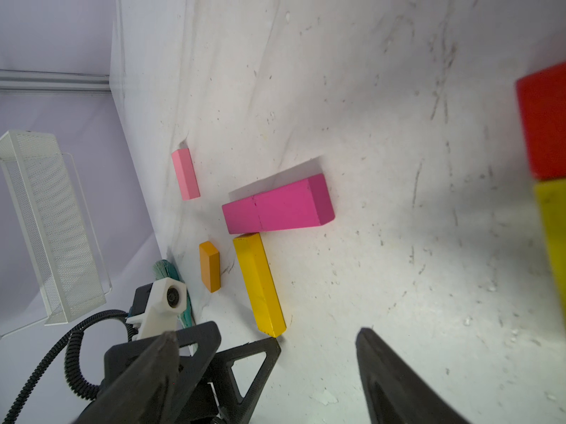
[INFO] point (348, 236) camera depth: 15.4 cm
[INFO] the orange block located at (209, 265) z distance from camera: 31.2 cm
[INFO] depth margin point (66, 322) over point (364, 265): 24.9 cm
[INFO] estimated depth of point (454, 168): 10.6 cm
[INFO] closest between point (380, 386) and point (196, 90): point (380, 386)
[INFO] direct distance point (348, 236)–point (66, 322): 52.1 cm
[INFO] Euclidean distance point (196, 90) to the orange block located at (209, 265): 20.0 cm
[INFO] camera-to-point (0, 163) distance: 44.5 cm
